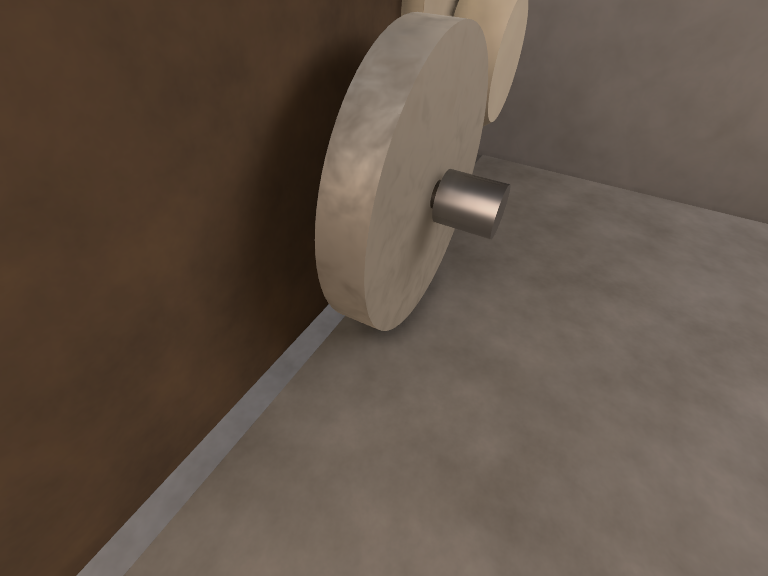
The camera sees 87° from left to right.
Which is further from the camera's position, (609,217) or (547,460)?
(609,217)

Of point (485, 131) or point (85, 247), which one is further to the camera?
point (485, 131)

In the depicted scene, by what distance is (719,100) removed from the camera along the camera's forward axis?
107.65 inches

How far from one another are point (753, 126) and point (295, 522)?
3.69 metres

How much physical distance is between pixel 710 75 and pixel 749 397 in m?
2.84

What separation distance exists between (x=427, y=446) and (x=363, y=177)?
48.4 centimetres

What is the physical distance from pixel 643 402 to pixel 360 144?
76.3 cm

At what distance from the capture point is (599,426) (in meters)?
0.78

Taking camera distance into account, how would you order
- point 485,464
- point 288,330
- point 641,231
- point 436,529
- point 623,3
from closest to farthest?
point 436,529, point 485,464, point 288,330, point 641,231, point 623,3

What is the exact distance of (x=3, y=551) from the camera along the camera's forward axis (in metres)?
0.45

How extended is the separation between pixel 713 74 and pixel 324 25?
10.586ft

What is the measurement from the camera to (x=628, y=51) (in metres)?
2.81

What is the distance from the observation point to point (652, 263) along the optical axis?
3.957 ft

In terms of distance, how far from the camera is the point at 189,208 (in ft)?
1.71

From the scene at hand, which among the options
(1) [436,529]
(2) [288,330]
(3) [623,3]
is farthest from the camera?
(3) [623,3]

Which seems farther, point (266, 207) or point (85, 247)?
point (266, 207)

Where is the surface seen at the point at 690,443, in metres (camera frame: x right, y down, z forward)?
(0.581, 0.295, 0.762)

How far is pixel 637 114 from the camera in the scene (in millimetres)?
2987

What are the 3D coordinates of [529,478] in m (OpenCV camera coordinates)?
(0.251, 0.329, 0.693)

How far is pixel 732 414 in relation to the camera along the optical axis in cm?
81.6

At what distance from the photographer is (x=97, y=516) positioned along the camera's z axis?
22.02 inches

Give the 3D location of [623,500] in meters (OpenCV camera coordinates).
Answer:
(0.402, 0.357, 0.674)

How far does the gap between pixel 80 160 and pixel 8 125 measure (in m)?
0.06
